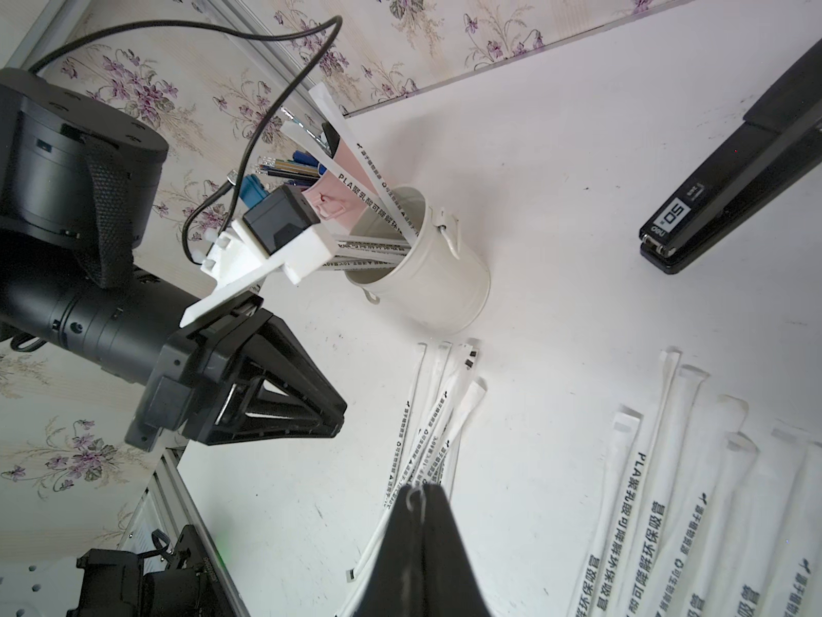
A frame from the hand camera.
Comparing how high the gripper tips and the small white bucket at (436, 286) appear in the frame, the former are lower.
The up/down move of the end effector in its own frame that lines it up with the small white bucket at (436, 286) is 3.0 centimeters down.
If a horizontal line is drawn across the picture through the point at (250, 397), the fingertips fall below it.
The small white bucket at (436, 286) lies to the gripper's right.
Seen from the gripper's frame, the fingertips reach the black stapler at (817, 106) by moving 22.7 centimeters right, 9.5 centimeters up and 16.2 centimeters forward.
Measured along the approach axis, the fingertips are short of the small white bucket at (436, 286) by 21.0 centimeters.
